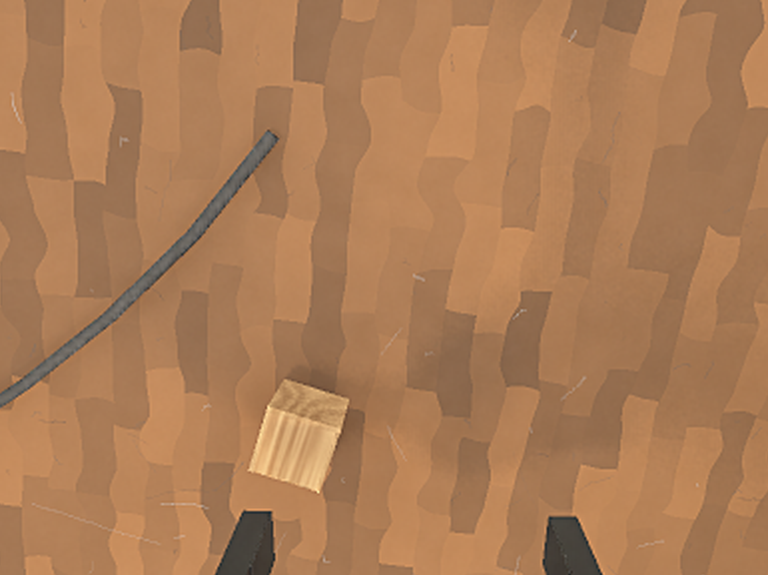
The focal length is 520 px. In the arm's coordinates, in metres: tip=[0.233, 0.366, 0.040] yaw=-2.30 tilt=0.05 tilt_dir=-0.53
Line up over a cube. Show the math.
Cube: pixel (300, 434)
Where the gripper would land: (410, 452)
Gap right in the picture ≈ -0.039 m
Gap up in the picture ≈ 0.021 m
Picture right, in the arm's axes = (cos(yaw), sin(yaw)) = (cos(-2.30), sin(-2.30)) = (-0.666, -0.746)
Picture up, in the arm's axes = (-sin(yaw), cos(yaw)) = (0.746, -0.666)
Move = gap right × picture right + gap up × picture up = -0.039 × (-0.666, -0.746) + 0.021 × (0.746, -0.666) = (0.042, 0.015) m
Target = tip + move = (0.233, 0.366) + (0.042, 0.015) = (0.275, 0.381) m
Length of the move = √(0.042² + 0.015²) = 0.045 m
Lined up before the move (within 0.02 m)? 0.045 ≥ 0.02, so no
